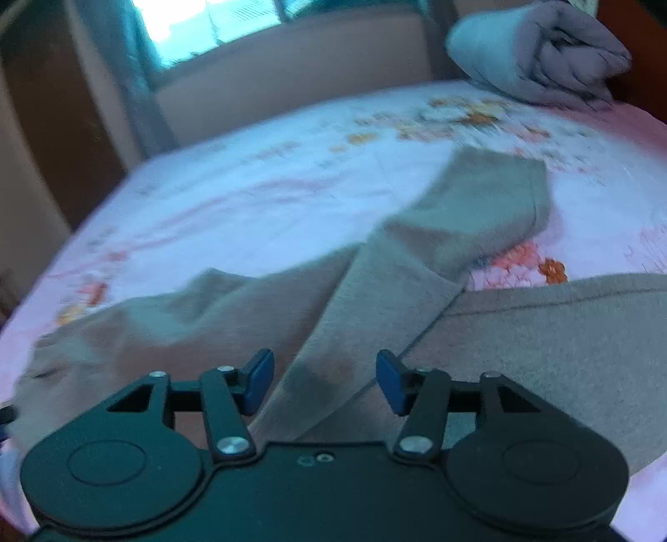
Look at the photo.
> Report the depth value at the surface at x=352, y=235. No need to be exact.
34 centimeters
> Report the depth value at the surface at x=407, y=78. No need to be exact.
136 centimeters
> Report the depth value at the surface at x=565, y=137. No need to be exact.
42 centimeters
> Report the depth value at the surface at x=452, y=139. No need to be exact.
49 centimeters
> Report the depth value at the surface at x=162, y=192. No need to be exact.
75 centimeters
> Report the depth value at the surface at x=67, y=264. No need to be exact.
59 centimeters
